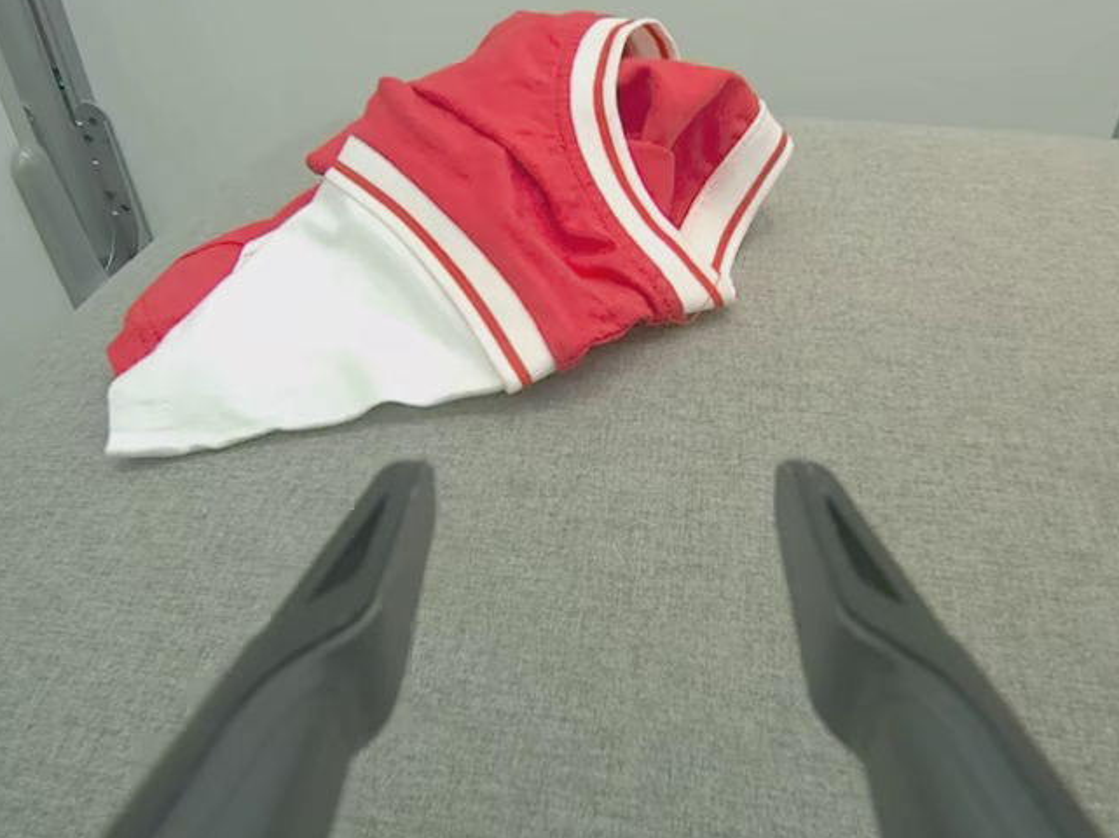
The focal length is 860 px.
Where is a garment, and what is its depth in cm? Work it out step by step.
Position in the image: (528, 212)
Edges: (114, 369), (759, 102)
Size in pixels = √((759 − 114)² + (369 − 102)²) = 698 px
Real size ≈ 24.6 cm
Distance = focal length × real size ÷ size in pixels = 860 × 24.6 ÷ 698 = 30.3 cm
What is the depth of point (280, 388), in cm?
26.5
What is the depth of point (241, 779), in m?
0.065
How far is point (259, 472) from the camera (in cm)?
25.4
